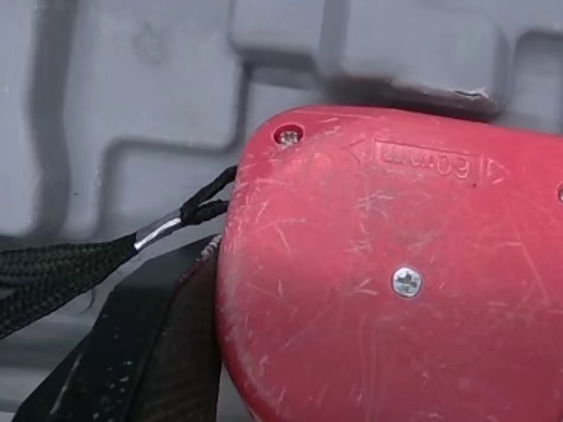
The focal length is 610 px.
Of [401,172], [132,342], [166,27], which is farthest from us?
[166,27]

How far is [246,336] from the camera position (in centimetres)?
8.5

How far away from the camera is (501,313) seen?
8.3 centimetres

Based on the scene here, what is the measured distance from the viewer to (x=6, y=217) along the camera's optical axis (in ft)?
0.35

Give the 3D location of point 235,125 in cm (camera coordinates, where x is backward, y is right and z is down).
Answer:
(-11.4, -0.8, -1.6)

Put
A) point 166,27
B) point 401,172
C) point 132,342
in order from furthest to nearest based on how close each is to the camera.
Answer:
point 166,27 → point 401,172 → point 132,342

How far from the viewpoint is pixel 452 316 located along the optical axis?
8.3 centimetres

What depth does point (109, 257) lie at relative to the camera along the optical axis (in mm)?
106

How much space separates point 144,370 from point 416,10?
74mm

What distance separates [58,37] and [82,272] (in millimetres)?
41

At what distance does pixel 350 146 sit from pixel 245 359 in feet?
0.12

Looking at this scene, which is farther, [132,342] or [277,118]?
[277,118]

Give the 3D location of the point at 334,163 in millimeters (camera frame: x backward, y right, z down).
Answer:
(-92, 8, -7)

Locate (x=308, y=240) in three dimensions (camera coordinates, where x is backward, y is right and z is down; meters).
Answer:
(-0.089, 0.004, 0.004)

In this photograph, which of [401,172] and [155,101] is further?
[155,101]

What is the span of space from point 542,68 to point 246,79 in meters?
0.06

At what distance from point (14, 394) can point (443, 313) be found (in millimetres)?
75

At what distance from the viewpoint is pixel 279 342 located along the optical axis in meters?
0.08

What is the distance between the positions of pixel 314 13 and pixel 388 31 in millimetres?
14

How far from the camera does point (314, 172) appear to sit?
9.2cm

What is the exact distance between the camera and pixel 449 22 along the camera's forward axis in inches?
4.02

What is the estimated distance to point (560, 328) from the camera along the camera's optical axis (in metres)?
0.08
